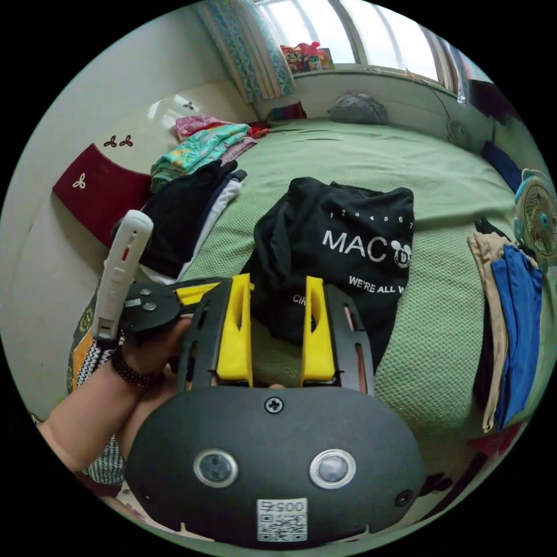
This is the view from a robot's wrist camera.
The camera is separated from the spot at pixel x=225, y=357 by 2.6 in.
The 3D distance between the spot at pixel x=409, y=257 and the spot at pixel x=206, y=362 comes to 11.6 in.
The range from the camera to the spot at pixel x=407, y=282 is 8.0 in.
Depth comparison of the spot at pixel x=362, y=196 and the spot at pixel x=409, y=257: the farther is the spot at pixel x=362, y=196.
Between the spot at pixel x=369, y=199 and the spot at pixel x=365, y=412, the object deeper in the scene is the spot at pixel x=369, y=199.
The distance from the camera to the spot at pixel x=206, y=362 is 2.5 in.
